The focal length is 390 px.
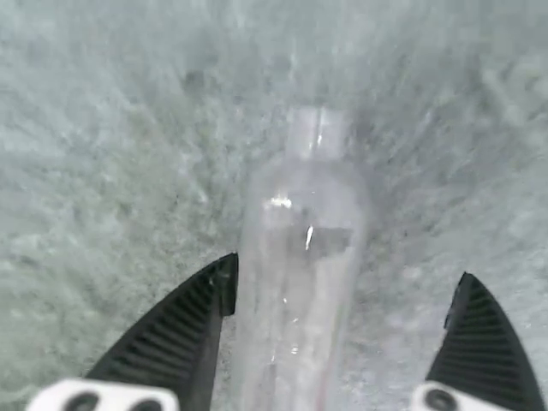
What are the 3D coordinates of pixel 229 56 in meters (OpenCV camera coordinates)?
(-0.018, -0.051, 0.133)

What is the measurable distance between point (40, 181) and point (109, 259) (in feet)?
0.123

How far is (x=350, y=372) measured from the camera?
0.179 meters

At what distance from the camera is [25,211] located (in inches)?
5.65

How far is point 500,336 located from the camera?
9.2 cm

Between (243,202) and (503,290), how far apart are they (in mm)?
123

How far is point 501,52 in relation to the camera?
5.58 inches

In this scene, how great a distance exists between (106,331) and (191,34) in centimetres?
12.1

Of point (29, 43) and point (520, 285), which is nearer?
point (29, 43)

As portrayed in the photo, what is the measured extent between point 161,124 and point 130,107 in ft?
0.038

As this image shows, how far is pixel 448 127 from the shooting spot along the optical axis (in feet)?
0.486

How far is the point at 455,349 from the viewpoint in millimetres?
91

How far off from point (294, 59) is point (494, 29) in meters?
0.073

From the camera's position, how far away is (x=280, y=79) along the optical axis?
0.137m

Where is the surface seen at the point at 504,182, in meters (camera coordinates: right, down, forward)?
(0.091, -0.010, 0.158)

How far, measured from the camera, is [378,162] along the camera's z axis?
0.150 m

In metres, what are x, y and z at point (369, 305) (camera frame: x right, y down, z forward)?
(0.038, 0.043, 0.170)

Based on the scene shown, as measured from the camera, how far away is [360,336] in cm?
17.4

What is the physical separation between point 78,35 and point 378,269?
0.142m
